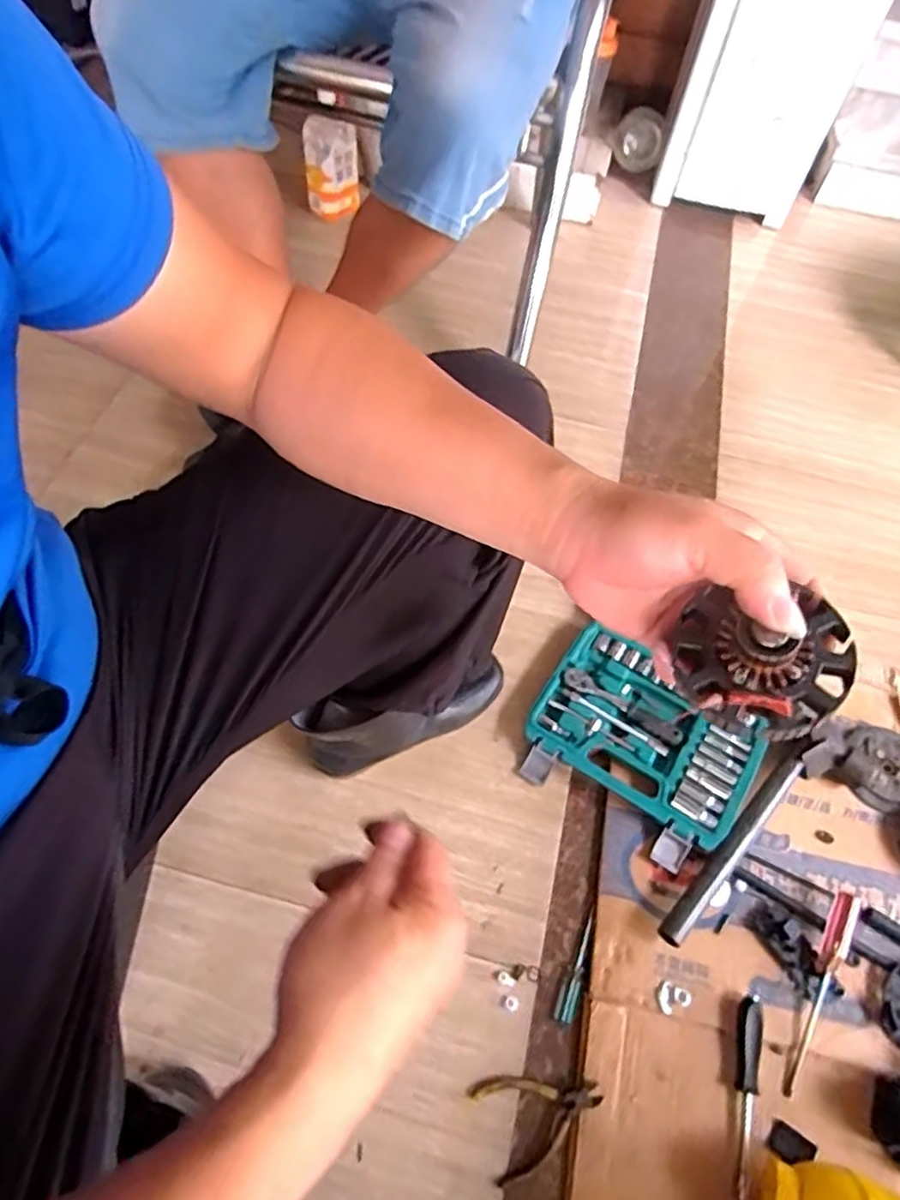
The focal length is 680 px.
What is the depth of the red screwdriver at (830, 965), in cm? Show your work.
Edges: (849, 893), (790, 1098)
Physical size across the line of sight ≈ 21.1 cm
Apparent size = √((849 − 790)² + (1098 − 893)²) = 213 px
Distance = focal length × physical size ÷ apparent size = 680 × 21.1 ÷ 213 = 67.4 cm
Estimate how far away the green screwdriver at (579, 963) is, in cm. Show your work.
Edges: (592, 909), (560, 1025)
Physical size across the line of sight ≈ 12.4 cm
Apparent size = √((592 − 560)² + (1025 − 909)²) = 120 px
Distance = focal length × physical size ÷ apparent size = 680 × 12.4 ÷ 120 = 70.3 cm
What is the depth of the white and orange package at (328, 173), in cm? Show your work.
Edges: (326, 117), (334, 220)
Physical size across the line of sight ≈ 19.5 cm
Apparent size = √((334 − 326)² + (220 − 117)²) = 103 px
Distance = focal length × physical size ÷ apparent size = 680 × 19.5 ÷ 103 = 128.7 cm
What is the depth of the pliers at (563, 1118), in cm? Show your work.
Edges: (466, 1094), (603, 1094)
Physical size across the line of sight ≈ 12.6 cm
Apparent size = 603 − 466 = 137 px
Distance = focal length × physical size ÷ apparent size = 680 × 12.6 ÷ 137 = 62.5 cm
